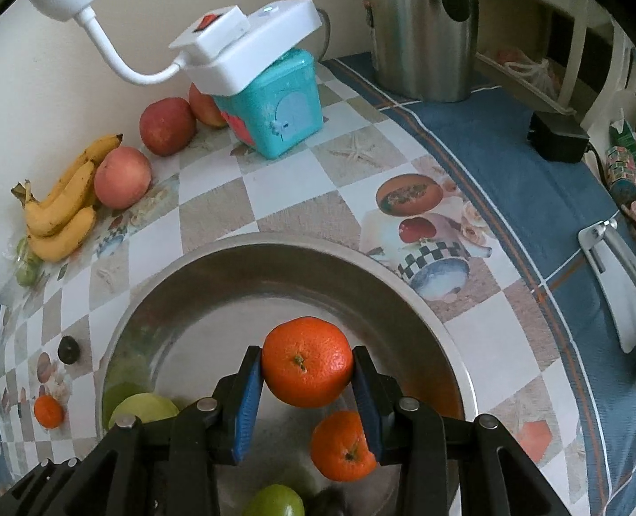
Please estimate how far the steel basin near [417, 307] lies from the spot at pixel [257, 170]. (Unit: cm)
18 cm
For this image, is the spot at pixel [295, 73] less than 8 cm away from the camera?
no
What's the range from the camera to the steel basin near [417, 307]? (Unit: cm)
The steel basin near [417, 307] sits about 12 cm away.
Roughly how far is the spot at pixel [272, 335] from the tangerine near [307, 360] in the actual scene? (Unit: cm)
They're about 2 cm apart.
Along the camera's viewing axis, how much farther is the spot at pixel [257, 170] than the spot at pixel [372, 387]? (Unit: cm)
Depth difference is 15 cm.
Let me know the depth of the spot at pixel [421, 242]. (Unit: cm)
Maybe 17 cm.
